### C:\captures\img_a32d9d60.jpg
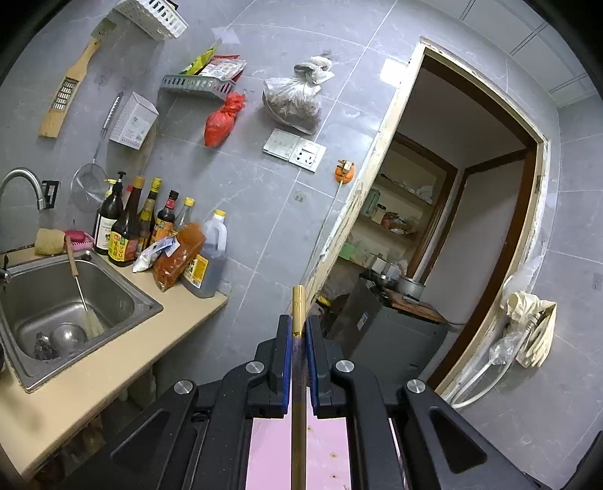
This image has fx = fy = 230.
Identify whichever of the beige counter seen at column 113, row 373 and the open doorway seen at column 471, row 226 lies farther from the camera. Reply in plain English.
Looks like the open doorway.
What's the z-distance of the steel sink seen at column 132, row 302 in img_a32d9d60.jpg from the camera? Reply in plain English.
Around 466 mm.
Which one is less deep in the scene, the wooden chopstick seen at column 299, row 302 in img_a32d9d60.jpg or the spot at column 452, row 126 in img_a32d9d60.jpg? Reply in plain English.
The wooden chopstick seen at column 299, row 302 in img_a32d9d60.jpg is closer.
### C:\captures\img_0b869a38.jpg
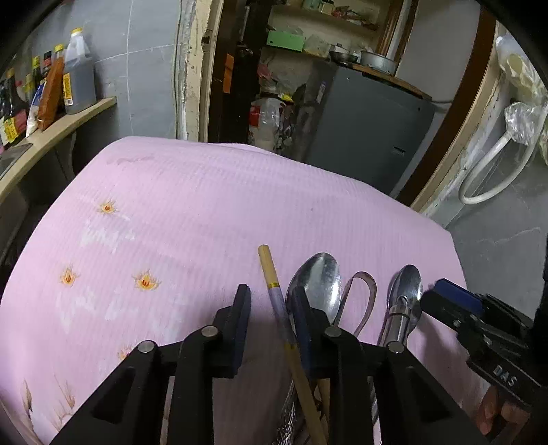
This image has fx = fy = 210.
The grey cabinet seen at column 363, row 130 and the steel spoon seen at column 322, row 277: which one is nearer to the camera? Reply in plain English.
That's the steel spoon.
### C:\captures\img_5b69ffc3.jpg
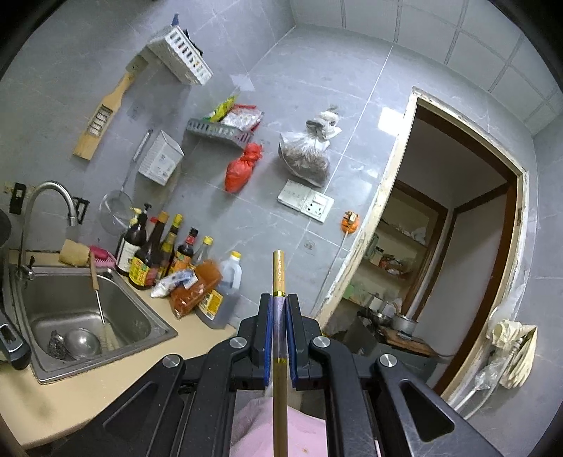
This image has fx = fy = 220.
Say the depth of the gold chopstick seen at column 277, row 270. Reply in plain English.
Somewhere near 138 mm.
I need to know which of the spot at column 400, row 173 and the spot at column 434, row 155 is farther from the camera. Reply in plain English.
I'd go with the spot at column 400, row 173.
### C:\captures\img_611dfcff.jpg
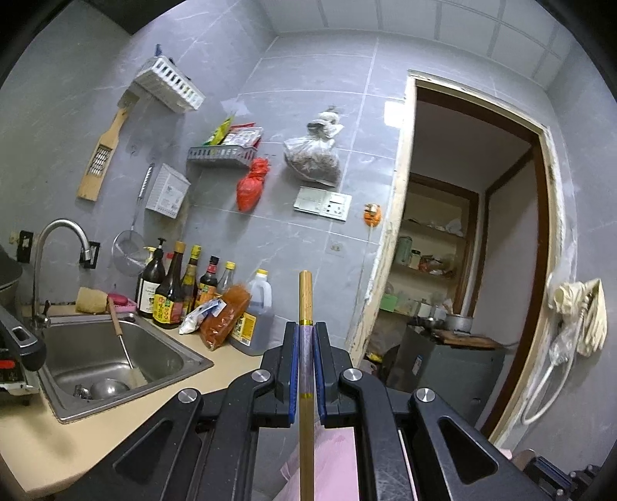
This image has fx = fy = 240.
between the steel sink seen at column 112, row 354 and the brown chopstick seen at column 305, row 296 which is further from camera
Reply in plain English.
The farther one is the steel sink.
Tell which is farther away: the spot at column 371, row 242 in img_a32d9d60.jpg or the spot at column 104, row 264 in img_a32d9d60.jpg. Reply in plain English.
The more distant is the spot at column 371, row 242 in img_a32d9d60.jpg.
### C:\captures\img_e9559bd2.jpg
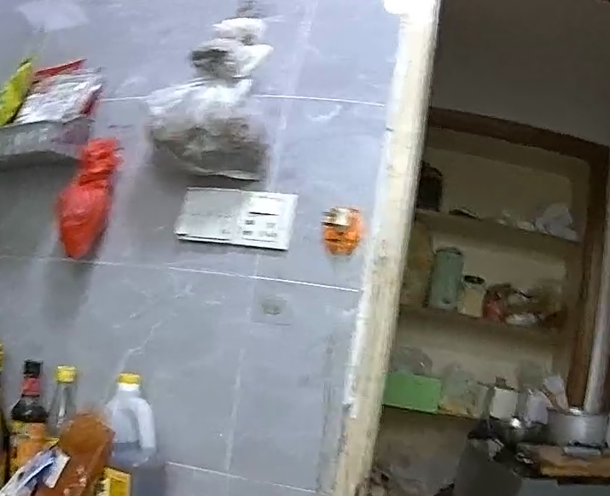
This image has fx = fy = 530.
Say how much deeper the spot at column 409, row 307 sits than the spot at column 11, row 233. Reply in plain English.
Depth difference is 1160 mm.
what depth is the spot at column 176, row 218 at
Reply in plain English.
Close to 819 mm.
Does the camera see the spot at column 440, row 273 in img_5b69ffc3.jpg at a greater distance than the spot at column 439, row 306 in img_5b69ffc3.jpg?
yes
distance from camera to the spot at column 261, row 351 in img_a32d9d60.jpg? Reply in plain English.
I'd say 94 mm.
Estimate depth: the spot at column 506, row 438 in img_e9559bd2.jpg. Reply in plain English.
1337 mm from the camera.
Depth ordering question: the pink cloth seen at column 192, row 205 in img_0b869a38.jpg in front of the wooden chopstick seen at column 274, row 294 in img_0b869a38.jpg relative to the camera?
no
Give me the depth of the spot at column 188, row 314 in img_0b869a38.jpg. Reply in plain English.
I'd estimate 111 mm.
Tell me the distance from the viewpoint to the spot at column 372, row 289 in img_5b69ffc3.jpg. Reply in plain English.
It's 1896 mm away.
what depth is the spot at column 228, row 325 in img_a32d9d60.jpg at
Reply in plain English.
I'd say 751 mm.
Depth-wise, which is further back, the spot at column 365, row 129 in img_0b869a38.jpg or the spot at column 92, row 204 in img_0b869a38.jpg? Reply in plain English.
The spot at column 365, row 129 in img_0b869a38.jpg is farther.
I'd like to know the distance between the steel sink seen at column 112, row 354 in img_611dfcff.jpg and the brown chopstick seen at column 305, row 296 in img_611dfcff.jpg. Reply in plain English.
Around 713 mm, point to point.
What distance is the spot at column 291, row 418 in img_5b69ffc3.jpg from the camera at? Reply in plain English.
378 mm from the camera.
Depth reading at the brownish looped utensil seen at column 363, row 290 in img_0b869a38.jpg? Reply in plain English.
The camera is 145 mm from the brownish looped utensil seen at column 363, row 290 in img_0b869a38.jpg.
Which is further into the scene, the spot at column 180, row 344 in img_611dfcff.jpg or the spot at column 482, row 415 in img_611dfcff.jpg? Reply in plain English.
My answer is the spot at column 482, row 415 in img_611dfcff.jpg.
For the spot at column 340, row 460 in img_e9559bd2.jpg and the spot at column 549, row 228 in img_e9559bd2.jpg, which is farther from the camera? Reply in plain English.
The spot at column 549, row 228 in img_e9559bd2.jpg, I'd say.
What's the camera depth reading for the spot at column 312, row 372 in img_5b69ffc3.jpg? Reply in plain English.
Estimated at 68 mm.
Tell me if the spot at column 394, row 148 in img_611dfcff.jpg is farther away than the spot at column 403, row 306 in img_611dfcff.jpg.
no
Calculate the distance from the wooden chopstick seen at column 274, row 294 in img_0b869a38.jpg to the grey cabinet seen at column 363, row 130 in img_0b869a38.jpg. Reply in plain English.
Just about 838 mm.
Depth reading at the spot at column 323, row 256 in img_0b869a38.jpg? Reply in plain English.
The depth is 141 mm.
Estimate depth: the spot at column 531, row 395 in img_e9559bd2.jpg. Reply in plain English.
I'd estimate 1750 mm.
